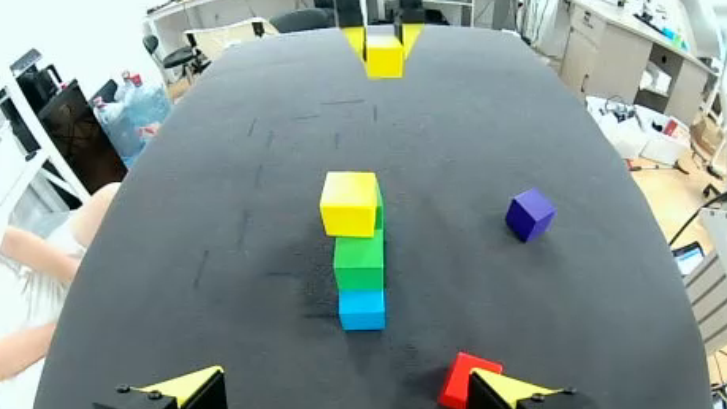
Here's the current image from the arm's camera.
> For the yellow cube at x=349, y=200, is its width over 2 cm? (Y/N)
Y
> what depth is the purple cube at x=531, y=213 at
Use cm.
24.7 cm
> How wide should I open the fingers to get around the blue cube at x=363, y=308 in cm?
2.9 cm
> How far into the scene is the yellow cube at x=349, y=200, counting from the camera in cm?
19.2 cm
